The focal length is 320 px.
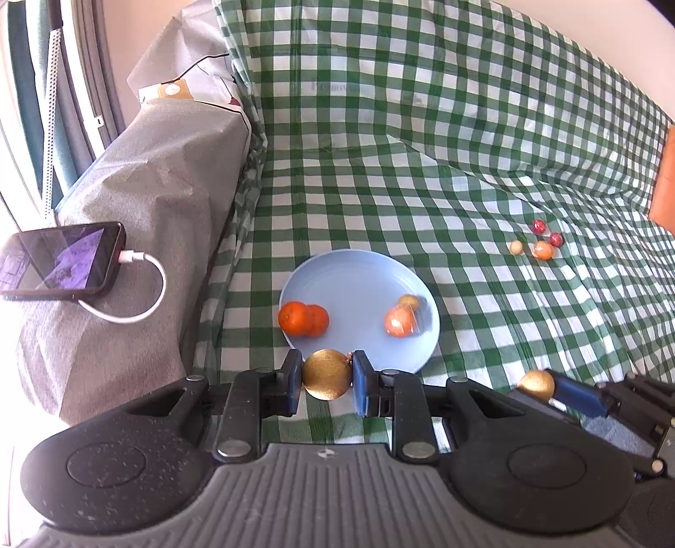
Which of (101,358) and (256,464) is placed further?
(101,358)

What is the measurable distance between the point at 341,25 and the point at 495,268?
0.557 metres

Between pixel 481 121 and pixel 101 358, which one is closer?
pixel 101 358

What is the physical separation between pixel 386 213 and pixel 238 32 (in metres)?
0.464

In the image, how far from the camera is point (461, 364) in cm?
36.4

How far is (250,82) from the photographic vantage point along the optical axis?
1.646ft

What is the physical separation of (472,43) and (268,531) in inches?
31.16

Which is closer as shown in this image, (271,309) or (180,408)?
(180,408)

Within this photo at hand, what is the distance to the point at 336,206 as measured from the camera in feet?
1.743

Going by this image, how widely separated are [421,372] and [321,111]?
0.534 meters

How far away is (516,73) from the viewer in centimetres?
51.9

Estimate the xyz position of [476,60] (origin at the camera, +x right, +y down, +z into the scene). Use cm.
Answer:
(33.1, -49.2, 51.5)

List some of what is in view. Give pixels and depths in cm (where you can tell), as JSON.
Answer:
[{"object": "light blue plate", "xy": [354, 282], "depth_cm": 42.2}, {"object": "white cable", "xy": [164, 284]}, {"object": "phone", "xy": [63, 262], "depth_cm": 19.5}, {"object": "round golden-brown fruit", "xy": [327, 374], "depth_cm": 13.3}, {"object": "wrapped orange fruit", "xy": [400, 321], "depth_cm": 36.1}, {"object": "small yellowish fruit", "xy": [409, 300], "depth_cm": 39.1}]

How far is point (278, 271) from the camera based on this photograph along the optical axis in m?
0.433

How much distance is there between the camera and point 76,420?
151mm

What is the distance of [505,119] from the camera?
589 millimetres

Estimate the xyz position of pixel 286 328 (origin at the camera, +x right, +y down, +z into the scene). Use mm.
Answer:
(-44, 50, 326)

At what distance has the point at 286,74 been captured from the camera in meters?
0.534
